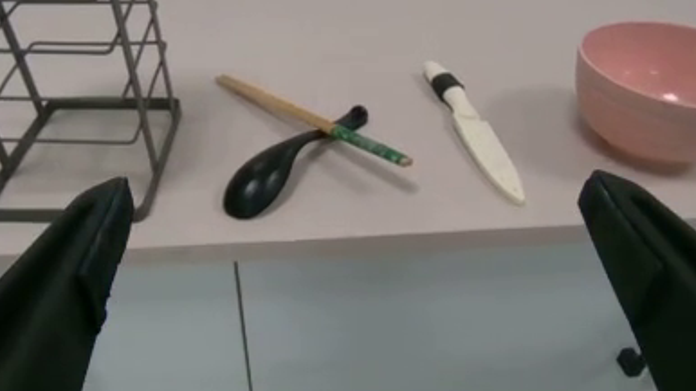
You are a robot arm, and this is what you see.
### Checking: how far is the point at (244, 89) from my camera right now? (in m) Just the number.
0.535

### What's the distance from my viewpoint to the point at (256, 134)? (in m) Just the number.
0.489

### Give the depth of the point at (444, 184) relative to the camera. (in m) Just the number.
0.445

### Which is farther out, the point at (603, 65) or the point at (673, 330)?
point at (603, 65)

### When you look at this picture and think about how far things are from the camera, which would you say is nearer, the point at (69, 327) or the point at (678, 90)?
point at (69, 327)

